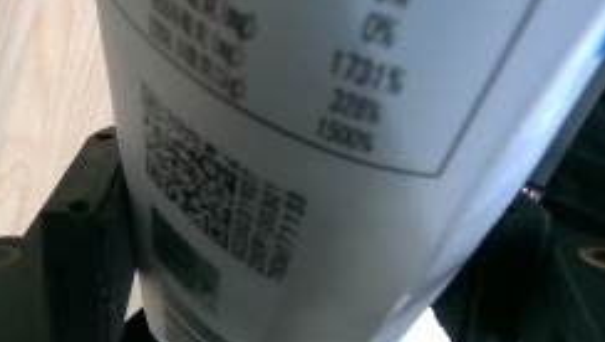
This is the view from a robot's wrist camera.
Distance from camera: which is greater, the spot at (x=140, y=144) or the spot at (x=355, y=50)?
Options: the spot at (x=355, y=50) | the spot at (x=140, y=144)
the spot at (x=140, y=144)
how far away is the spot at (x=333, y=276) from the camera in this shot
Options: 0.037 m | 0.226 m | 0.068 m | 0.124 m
0.068 m
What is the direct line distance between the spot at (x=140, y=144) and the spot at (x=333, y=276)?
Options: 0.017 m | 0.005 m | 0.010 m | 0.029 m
0.029 m
